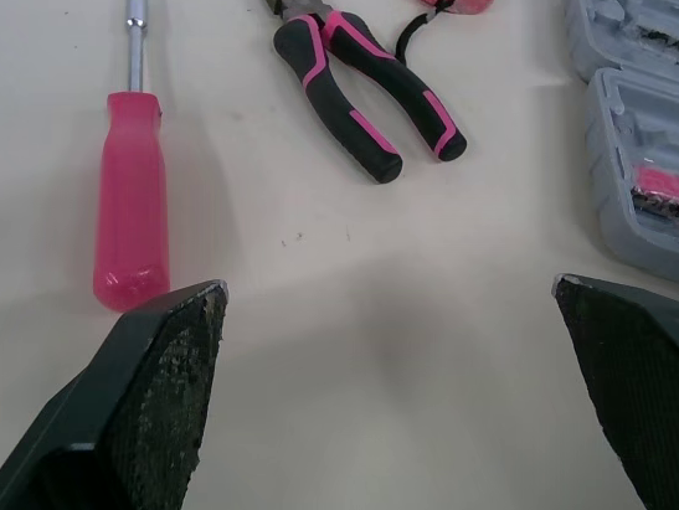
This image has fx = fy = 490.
Find the distance between the surface at (x=639, y=215) and the camera.
8.5 inches

depth check: the surface at (x=251, y=16) vs the surface at (x=426, y=222), which is farther
the surface at (x=251, y=16)

How far is the surface at (x=392, y=168) from me, looking through this camera?
7.7 inches

Is the surface at (x=139, y=29) out past 5 inches from the camera? Write 1 for yes and 0 for no.
1

Is the surface at (x=523, y=66) in front of the surface at (x=301, y=70), as seen from the camera? Write 1 for yes and 0 for no.
0

